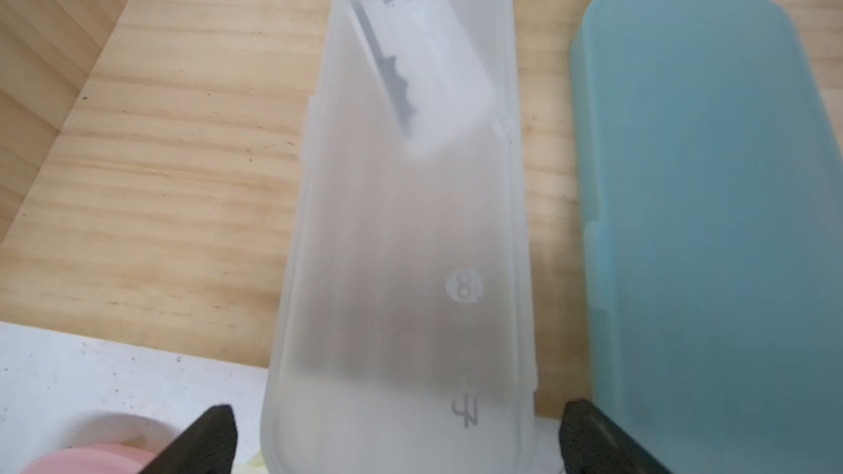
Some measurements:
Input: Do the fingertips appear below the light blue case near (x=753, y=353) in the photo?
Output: Yes.
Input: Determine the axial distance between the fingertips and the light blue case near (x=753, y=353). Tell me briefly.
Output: Roughly 0.3 inches.
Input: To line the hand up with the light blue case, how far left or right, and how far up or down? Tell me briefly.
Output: Adjust 3.8 inches right and 0.6 inches up.
